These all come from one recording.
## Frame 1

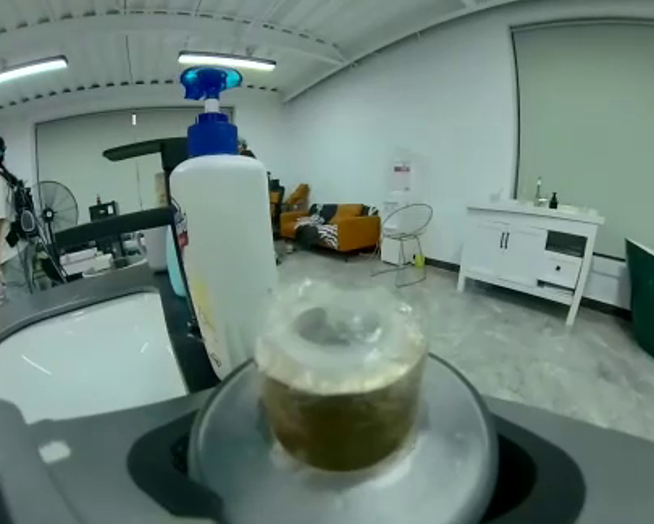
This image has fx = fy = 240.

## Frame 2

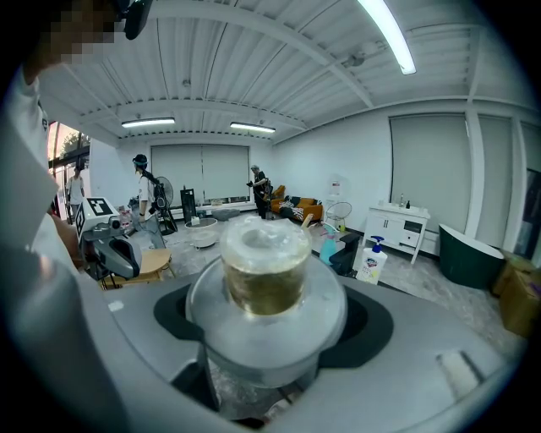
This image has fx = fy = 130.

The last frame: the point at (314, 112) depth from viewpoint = 2.62 m
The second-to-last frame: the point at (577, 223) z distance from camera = 1.14 m
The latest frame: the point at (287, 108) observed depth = 2.55 m
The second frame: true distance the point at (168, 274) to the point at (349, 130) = 4.47 m
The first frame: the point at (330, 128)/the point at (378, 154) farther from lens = the point at (330, 128)
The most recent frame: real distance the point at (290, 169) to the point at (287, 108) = 2.11 m
